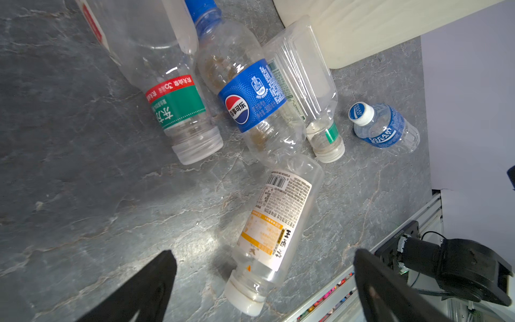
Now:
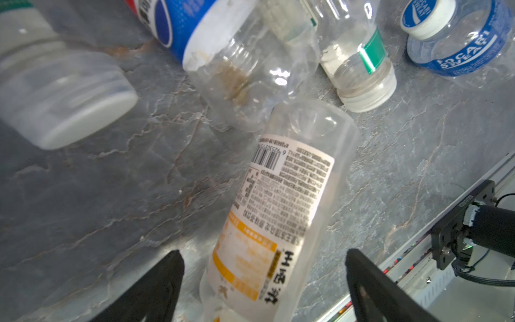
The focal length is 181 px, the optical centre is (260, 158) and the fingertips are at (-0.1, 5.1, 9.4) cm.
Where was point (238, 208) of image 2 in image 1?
[259, 208]
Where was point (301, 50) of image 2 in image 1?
[296, 127]
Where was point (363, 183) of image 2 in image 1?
[327, 209]
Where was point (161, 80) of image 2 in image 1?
[222, 133]
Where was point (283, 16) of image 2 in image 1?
[288, 111]
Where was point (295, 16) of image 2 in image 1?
[294, 112]
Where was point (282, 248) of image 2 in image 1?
[285, 228]
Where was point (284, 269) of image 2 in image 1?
[285, 239]
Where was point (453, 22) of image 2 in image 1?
[374, 119]
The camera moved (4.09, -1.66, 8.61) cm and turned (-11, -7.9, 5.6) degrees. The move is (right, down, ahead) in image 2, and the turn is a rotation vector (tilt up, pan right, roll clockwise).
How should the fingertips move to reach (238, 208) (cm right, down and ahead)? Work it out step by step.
Same point in image 1: (259, 208)
Lens distortion: small
Without the rotation = (259, 208) rotated by (11, 7.9, -5.6) degrees = (287, 171)
Parallax in x = 287 - 238 = 49 px
Pixels from centre = 287 - 260 = 27 px
Depth = (focal length × move right - pixels from centre × move ahead) / parallax = (181 × 4.09 - 27 × 8.61) / 49 = (740.29 - 232.47) / 49 = 507.82 / 49 = 10.4 cm
Right of the camera ≈ -1.3 cm
Down from the camera ≈ 2.6 cm
Offset = (right, down, depth) - fingertips = (-1.3, 2.6, 10.4) - (-0.1, 5.1, 9.4) = (-1.2, -2.5, 1.0) cm
If I closed now, would that point be between the fingertips? no
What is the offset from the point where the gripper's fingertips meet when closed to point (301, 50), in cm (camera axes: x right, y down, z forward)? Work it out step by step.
Same point in image 1: (296, 127)
Lens distortion: small, but non-square pixels can throw off triangulation
Estimated depth ≈ 8.2 cm
Right of the camera ≈ 1.8 cm
Down from the camera ≈ -4.6 cm
Offset = (right, down, depth) - fingertips = (1.8, -4.6, 8.2) - (-0.1, 5.1, 9.4) = (1.9, -9.7, -1.2) cm
If I closed now, would that point be between the fingertips? no
